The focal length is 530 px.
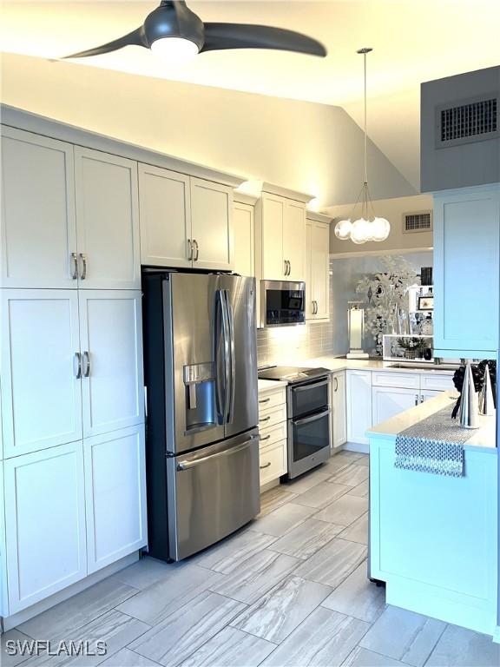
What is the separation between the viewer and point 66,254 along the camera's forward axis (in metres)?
2.70

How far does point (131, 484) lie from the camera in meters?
3.11

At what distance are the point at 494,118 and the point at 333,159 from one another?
3.36 metres

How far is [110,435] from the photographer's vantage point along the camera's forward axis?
2975 millimetres

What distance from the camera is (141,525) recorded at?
3.18 m

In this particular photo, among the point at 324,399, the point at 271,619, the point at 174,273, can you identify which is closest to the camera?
the point at 271,619

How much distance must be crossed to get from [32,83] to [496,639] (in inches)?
146

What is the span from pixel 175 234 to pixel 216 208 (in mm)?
475

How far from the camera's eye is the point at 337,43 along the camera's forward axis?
142 inches

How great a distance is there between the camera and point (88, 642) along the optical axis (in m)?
2.43

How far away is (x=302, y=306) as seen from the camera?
507 centimetres

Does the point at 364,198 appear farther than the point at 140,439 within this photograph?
Yes

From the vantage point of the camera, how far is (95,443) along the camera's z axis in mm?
2885

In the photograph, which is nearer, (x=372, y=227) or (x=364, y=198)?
(x=372, y=227)

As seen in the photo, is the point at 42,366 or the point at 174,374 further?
the point at 174,374

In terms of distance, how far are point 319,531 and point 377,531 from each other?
0.94 meters

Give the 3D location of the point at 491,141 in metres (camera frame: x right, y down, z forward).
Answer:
(1.10, -0.88, 2.40)

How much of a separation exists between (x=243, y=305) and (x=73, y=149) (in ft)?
4.69

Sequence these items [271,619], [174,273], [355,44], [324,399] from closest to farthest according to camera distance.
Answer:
[271,619], [174,273], [355,44], [324,399]

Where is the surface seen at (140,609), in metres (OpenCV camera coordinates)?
(-0.56, 1.41, 2.69)

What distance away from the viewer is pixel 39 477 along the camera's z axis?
2.60 m

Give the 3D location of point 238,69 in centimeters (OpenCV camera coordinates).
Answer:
(-8, -189, 378)

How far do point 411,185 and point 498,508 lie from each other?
173 inches
